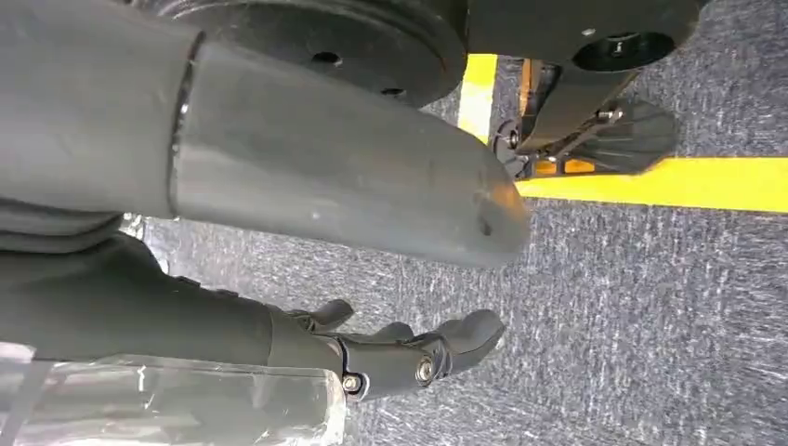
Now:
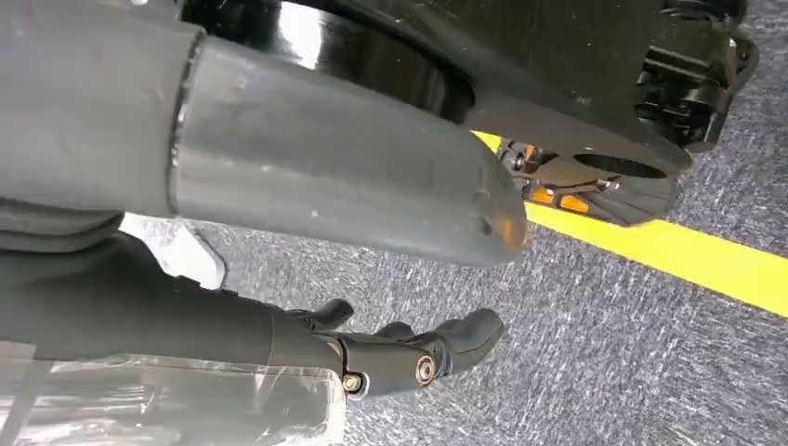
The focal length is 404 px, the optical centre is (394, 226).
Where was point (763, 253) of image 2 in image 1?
[784, 159]
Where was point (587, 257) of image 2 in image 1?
[608, 216]
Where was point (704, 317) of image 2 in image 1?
[747, 240]
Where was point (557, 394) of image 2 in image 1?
[619, 365]
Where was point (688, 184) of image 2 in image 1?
[686, 116]
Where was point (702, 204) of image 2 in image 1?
[707, 131]
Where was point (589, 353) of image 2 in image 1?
[640, 312]
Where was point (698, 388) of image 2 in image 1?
[767, 316]
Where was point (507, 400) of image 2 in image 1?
[568, 387]
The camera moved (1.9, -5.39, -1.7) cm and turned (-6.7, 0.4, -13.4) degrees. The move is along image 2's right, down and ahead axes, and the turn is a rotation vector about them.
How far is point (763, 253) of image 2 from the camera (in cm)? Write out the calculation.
In image 1: (784, 159)
Lens distortion: small
Corrected for the turn = (784, 159) rotated by (6.7, -0.4, 13.4) degrees = (794, 204)
Shift in y = 204 - 253 = -49 px
Pixels from centre = 204 - 226 = -22 px
Depth = (focal length * move down - pixels from centre * move ahead) / shift = (404 * (-5.39) - (-22) * (-1.7)) / (-49) = (-2177.56 - 37.4) / (-49) = -2214.96 / (-49) = 45.2 cm
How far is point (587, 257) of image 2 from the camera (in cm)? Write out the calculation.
In image 1: (608, 216)
Lens distortion: small
Corrected for the turn = (608, 216) rotated by (6.7, -0.4, 13.4) degrees = (607, 219)
Shift in y = 219 - 257 = -38 px
Pixels from centre = 219 - 226 = -7 px
Depth = (focal length * move down - pixels from centre * move ahead) / shift = (404 * (-5.39) - (-7) * (-1.7)) / (-38) = (-2177.56 - 11.9) / (-38) = -2189.46 / (-38) = 57.6 cm
